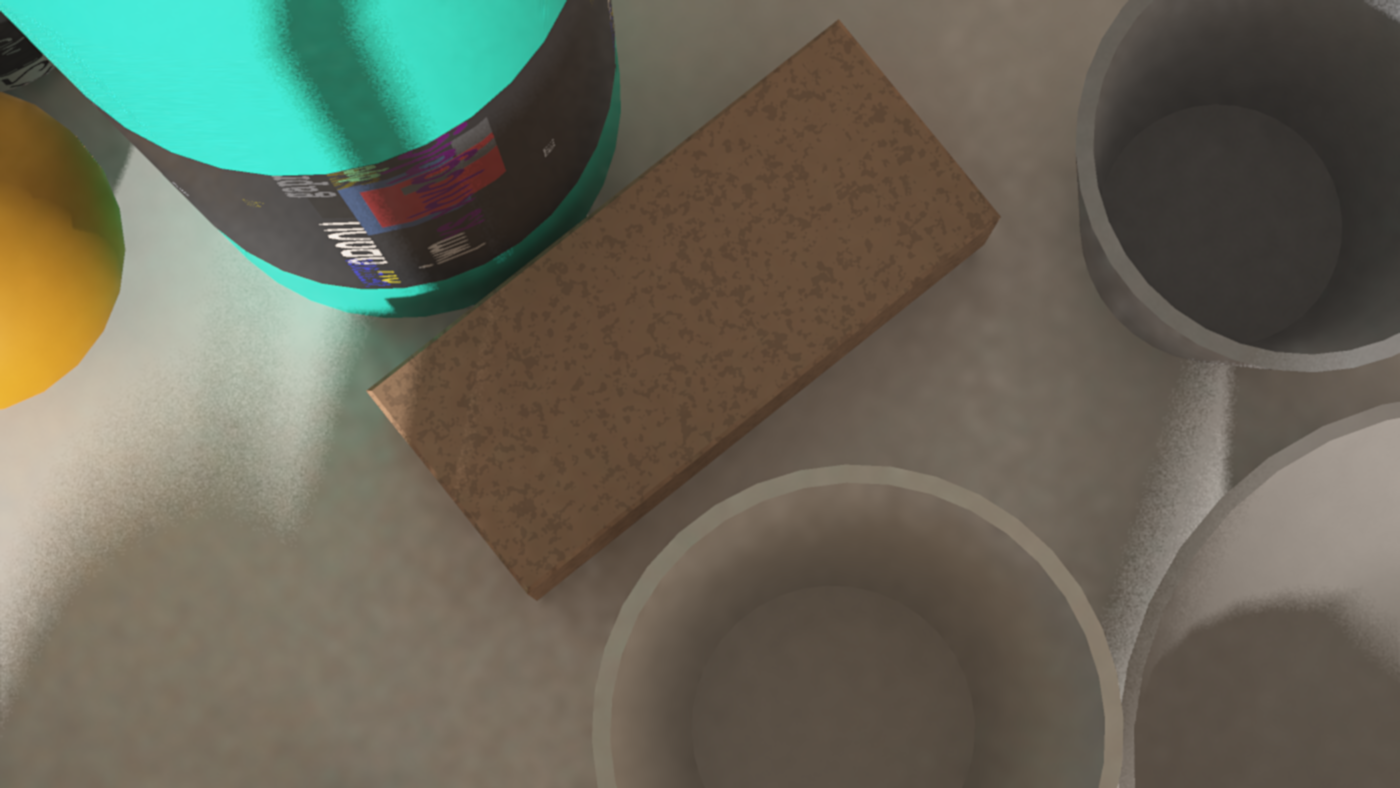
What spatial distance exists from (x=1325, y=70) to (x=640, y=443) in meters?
0.146

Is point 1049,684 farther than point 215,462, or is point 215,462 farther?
point 215,462

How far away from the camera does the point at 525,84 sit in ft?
1.447

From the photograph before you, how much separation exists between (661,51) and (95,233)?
0.120 m

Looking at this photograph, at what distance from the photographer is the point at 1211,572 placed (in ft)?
1.818

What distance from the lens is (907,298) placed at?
1.856 feet

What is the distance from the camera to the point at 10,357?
0.538 m

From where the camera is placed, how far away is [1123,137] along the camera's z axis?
0.574 meters

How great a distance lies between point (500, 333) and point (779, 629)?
81mm

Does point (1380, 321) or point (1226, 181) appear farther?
point (1226, 181)

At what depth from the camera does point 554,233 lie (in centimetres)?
56.5

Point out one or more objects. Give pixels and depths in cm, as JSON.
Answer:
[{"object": "cup", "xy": [1247, 179], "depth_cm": 58.3}]

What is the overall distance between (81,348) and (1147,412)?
20.6 centimetres

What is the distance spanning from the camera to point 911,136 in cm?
55.2

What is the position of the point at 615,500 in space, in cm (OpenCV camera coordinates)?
(-1.6, 2.0, 54.5)

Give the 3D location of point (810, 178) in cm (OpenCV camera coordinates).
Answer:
(2.1, -4.0, 55.2)

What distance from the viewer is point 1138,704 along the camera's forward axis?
54.2 cm

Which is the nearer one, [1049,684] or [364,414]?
[1049,684]
